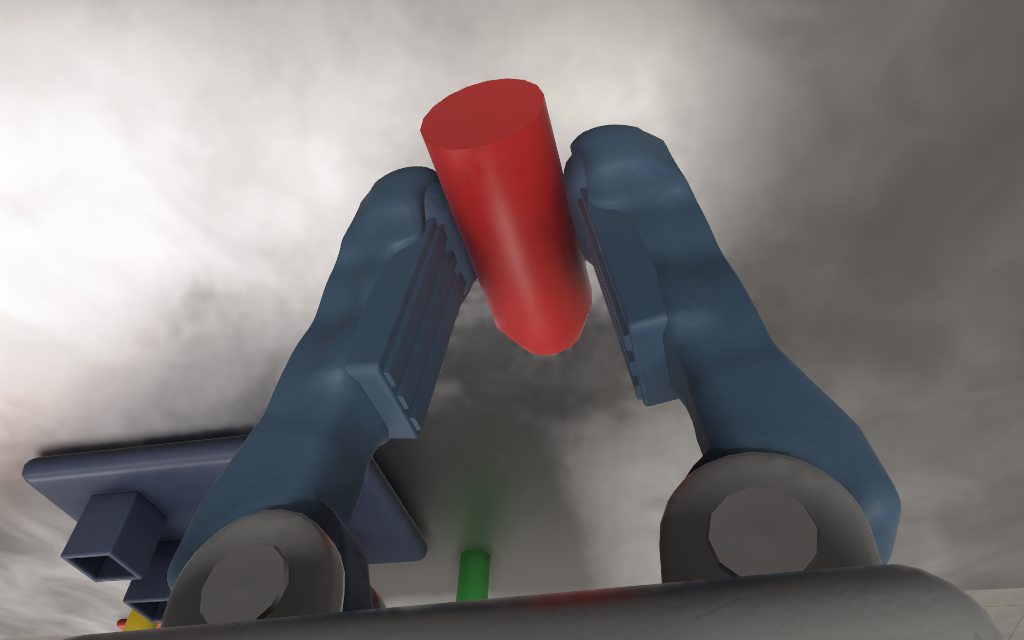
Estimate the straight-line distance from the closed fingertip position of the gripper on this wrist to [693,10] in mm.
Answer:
111

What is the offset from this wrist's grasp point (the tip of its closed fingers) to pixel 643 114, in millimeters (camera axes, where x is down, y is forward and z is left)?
(-43, 99, -38)

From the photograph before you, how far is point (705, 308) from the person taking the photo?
85 millimetres

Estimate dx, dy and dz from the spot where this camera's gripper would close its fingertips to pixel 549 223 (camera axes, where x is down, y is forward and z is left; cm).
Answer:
(0.5, -1.4, -0.4)

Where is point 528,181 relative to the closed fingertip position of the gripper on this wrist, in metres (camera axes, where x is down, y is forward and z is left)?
(0.000, -0.020, -0.001)

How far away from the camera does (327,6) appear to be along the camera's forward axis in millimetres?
202

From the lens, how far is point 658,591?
49 millimetres

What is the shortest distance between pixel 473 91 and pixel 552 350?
4.5 centimetres

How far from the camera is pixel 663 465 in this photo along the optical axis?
0.354m

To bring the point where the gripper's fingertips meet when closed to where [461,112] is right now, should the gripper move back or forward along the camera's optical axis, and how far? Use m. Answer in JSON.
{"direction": "back", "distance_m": 0.018}

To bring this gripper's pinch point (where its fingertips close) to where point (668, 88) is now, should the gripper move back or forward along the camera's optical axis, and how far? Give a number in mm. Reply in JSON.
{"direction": "forward", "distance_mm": 93}

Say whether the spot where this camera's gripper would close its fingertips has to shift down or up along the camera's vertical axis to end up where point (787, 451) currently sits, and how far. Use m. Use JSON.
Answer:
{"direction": "down", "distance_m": 0.032}

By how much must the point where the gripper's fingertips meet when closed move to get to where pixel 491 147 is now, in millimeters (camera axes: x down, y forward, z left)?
(-4, -25, 4)

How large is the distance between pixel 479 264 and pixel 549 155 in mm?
21

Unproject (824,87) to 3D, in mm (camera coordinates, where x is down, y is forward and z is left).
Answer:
(-67, 212, -90)

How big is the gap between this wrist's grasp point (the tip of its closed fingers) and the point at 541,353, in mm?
26

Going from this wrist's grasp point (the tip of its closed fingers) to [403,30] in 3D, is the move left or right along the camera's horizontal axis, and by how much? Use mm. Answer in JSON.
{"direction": "left", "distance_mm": 32}

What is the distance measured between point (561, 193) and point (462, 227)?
0.051 ft

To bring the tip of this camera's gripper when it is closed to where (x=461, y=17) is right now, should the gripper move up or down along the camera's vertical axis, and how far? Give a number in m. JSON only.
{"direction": "up", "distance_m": 0.065}

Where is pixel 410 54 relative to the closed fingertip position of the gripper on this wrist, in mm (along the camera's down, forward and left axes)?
(-57, 89, 30)
